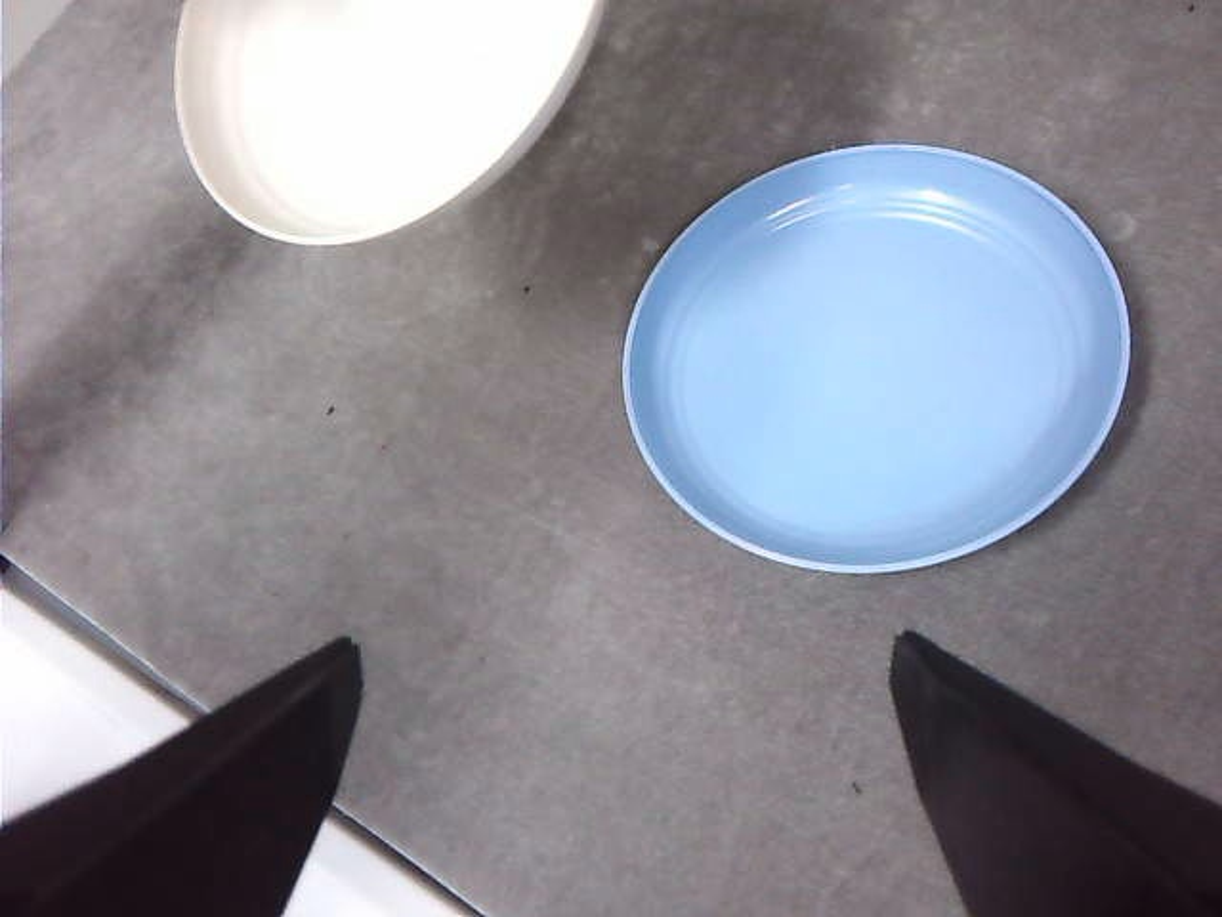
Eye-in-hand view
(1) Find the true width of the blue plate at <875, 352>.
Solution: 7.7in
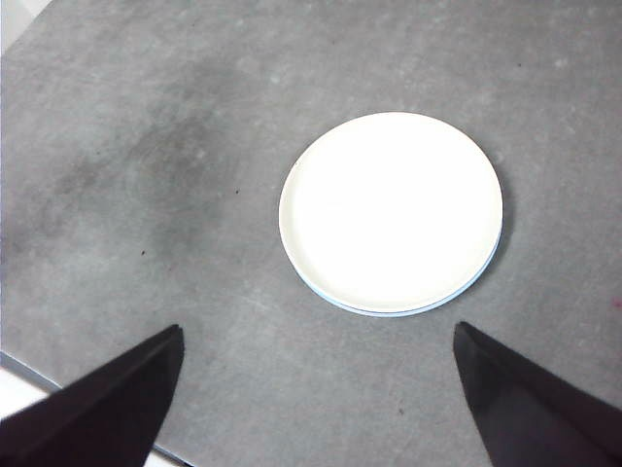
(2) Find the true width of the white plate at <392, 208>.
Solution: 8.3in
